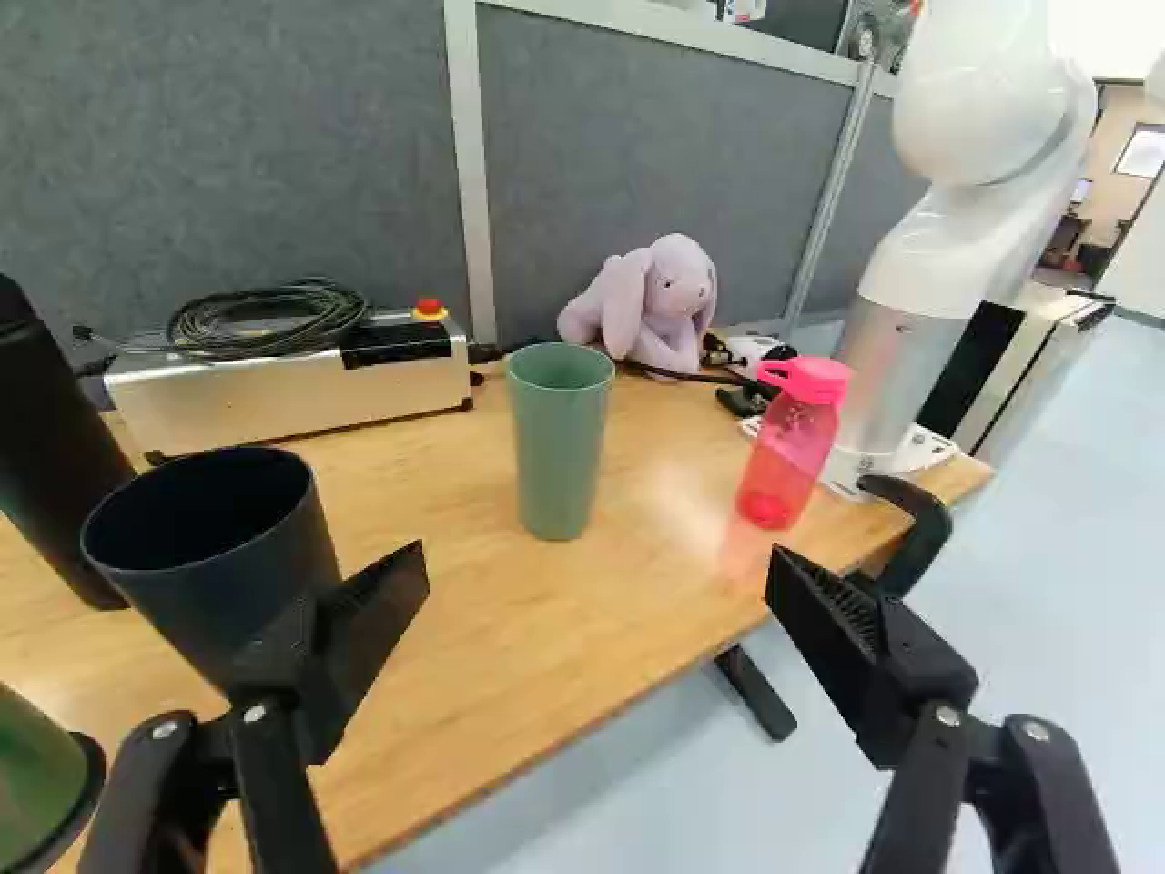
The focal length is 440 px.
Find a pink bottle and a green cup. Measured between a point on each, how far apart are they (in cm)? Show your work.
Pink bottle: at (798, 426), depth ≈ 38.8 cm
Green cup: at (548, 501), depth ≈ 37.9 cm
Gap in the image plane ≈ 23.0 cm
Depth gap = 38.8 - 37.9 = 0.9 cm
Total distance = √(gap in the image plane² + depth gap²) = √(23.0² + 0.9²) = 23.0 cm
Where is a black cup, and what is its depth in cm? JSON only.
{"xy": [244, 583], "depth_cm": 18.1}
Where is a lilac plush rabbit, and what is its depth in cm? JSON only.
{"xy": [648, 301], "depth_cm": 64.3}
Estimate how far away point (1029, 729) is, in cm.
10.0
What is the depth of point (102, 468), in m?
0.28
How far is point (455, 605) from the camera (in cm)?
34.7
